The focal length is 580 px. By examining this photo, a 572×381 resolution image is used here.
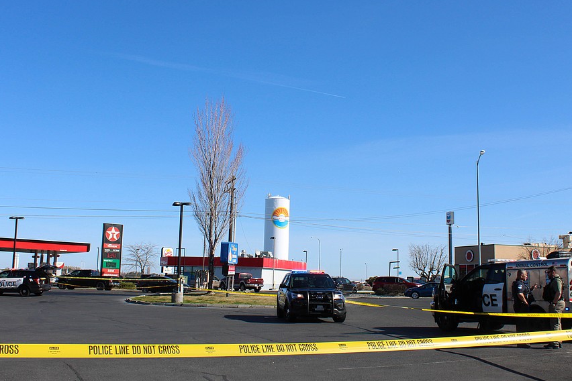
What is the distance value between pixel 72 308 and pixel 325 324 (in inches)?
446

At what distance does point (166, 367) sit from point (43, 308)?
16592mm

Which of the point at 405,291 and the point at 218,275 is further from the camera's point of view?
the point at 218,275

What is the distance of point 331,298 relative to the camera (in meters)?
18.4

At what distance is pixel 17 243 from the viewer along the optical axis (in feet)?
243

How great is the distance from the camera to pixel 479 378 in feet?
28.4

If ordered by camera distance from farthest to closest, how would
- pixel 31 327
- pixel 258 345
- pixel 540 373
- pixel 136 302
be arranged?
pixel 136 302 > pixel 31 327 > pixel 540 373 > pixel 258 345

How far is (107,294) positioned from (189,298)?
46.9ft

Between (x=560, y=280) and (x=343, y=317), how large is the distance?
7.78 meters

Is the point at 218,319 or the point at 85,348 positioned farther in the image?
the point at 218,319

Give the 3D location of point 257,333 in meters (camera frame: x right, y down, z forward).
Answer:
(-0.70, 3.57, 14.57)

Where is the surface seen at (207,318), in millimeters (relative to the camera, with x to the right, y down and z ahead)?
(-2602, 4250, 19522)

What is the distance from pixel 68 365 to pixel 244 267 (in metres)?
59.0

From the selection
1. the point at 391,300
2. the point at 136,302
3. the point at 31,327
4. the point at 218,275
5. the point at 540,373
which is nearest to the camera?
the point at 540,373

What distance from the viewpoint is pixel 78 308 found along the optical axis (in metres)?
24.2

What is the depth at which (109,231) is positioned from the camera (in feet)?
212

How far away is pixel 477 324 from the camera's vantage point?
61.6 feet

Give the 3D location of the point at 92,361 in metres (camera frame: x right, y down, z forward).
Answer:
(-3.25, 2.88, 10.03)

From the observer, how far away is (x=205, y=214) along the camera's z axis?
39.6 meters

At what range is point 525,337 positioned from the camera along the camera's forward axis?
8.14m

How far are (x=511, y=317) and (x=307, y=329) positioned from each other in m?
5.50

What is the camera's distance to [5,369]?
9.22 metres

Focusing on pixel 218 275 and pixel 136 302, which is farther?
pixel 218 275
